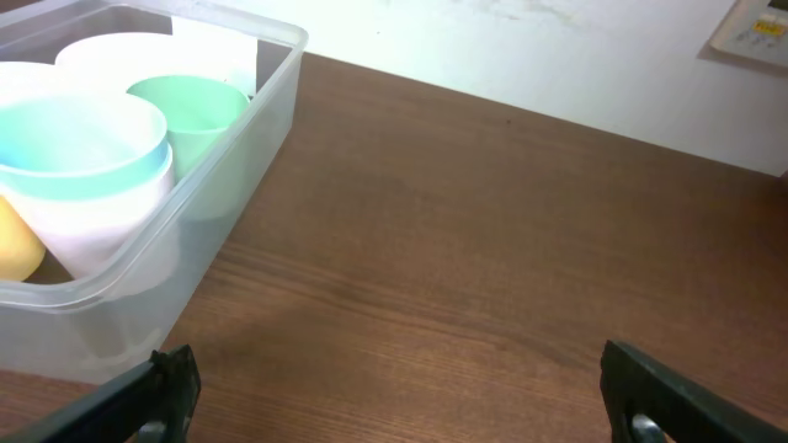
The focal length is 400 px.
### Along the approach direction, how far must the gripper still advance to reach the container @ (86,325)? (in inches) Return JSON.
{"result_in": 2.1}

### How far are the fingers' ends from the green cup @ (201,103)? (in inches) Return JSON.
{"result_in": 10.3}

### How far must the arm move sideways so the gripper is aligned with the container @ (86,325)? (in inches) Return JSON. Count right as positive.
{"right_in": -4.8}

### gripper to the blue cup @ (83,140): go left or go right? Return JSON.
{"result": "left"}

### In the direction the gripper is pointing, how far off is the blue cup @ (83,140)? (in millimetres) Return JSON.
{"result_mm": 146}

